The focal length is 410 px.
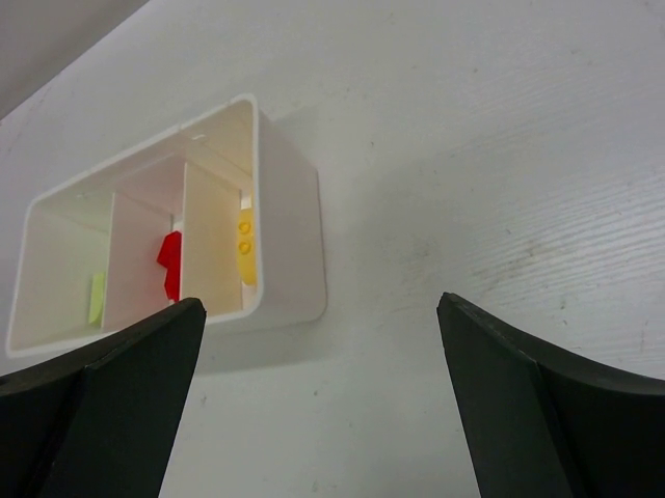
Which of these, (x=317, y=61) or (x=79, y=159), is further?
(x=79, y=159)

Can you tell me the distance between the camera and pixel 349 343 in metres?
0.284

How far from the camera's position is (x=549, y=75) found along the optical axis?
0.847ft

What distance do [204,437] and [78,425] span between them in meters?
0.281

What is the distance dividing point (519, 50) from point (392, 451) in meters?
0.274

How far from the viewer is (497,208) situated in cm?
25.5

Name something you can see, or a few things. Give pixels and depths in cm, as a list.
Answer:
- whole tray (296, 228): 27.1 cm

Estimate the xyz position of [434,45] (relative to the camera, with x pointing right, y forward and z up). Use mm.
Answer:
(75, 305, 155)

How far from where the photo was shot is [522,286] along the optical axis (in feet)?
0.781

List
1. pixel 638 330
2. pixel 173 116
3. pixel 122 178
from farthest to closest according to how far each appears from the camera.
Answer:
1. pixel 173 116
2. pixel 122 178
3. pixel 638 330

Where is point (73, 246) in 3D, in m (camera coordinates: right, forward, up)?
(-0.250, 0.390, 0.005)

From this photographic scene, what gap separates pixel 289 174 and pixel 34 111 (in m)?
0.602

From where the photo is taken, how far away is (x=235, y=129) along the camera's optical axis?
11.23 inches

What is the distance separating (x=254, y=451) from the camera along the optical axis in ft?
0.993

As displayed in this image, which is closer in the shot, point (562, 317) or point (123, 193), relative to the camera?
point (562, 317)

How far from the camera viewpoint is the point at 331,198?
320mm

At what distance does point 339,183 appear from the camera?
31.9cm

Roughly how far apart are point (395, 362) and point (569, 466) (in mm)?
201
